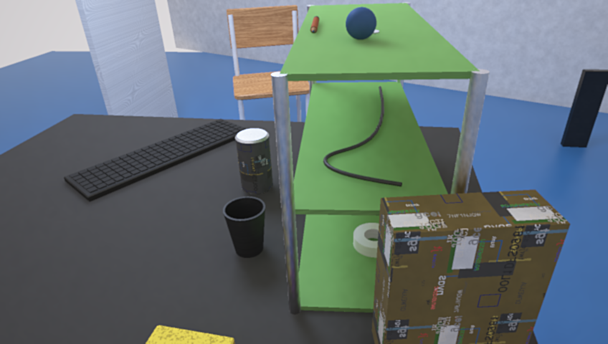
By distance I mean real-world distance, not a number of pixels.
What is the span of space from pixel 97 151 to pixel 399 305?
90.1cm

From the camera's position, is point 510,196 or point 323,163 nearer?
point 510,196

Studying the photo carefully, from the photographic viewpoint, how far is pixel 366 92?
85.1 cm

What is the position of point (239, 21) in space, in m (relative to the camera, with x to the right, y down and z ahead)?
(-0.384, -0.890, 2.416)

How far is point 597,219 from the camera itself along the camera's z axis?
6.227 ft

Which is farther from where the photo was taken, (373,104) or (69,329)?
(373,104)

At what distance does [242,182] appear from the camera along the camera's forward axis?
2.730 feet

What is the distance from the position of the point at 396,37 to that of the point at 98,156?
0.808 meters

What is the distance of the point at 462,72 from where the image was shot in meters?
0.392

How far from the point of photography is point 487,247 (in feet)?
1.288

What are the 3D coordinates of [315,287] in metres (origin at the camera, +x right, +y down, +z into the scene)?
(0.017, 0.169, 0.595)

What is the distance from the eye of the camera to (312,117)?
74.0 centimetres

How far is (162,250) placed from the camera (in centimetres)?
69.2

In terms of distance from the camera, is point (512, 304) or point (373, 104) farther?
point (373, 104)

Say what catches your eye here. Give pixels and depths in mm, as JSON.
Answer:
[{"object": "can", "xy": [254, 160], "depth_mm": 794}, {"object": "cup", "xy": [247, 228], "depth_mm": 629}, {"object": "ball", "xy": [361, 23], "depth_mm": 506}, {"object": "keyboard", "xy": [151, 159], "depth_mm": 955}]

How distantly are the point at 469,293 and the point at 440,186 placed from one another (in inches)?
5.66

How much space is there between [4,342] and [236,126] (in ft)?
2.307

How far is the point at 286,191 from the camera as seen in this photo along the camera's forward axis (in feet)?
1.524
